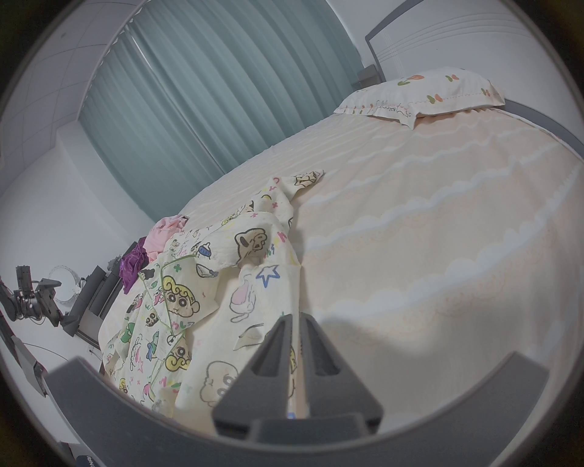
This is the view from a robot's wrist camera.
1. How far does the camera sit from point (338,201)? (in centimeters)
Approximately 18.9 cm.
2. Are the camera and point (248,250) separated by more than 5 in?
yes
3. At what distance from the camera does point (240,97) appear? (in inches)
41.6 in.
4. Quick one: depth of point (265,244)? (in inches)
6.5 in.
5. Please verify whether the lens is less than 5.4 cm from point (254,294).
no
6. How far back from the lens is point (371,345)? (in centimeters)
I'd estimate 7.4 cm.
